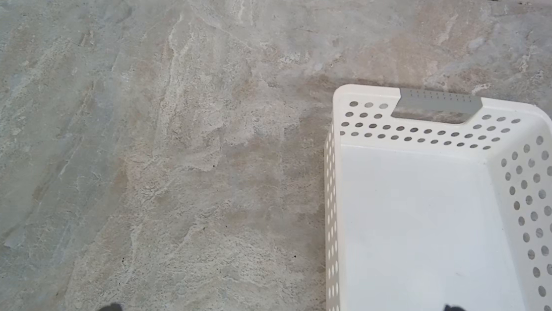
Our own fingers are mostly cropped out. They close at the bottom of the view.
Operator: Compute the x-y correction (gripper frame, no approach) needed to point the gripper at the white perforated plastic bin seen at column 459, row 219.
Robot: Right by 17.5 centimeters, then down by 15.0 centimeters
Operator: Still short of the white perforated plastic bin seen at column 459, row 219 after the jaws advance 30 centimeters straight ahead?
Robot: Nope
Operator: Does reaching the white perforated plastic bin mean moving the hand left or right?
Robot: right
